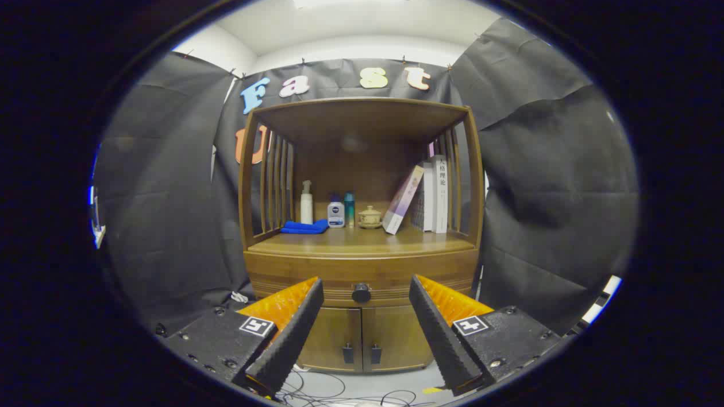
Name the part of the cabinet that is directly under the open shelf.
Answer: The drawer with a dark knob
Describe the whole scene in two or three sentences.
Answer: A wooden cabinet with an open shelf, a drawer and two lower doors stands in front of dark sheeting, with colorful letters hung above and beside it. Bottles, a blue cloth, a small pot and some books sit on the shelf. Two black gripper fingers with orange parts reach in from the bottom of the view.
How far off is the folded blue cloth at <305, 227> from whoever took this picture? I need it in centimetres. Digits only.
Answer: 56.0
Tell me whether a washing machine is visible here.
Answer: No, there is no washing machine in view.
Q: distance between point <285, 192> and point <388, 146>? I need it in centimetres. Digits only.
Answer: 44.3
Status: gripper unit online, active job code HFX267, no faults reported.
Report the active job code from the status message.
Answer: The active job code is HFX267.
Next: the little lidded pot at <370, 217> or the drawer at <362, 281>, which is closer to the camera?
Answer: drawer
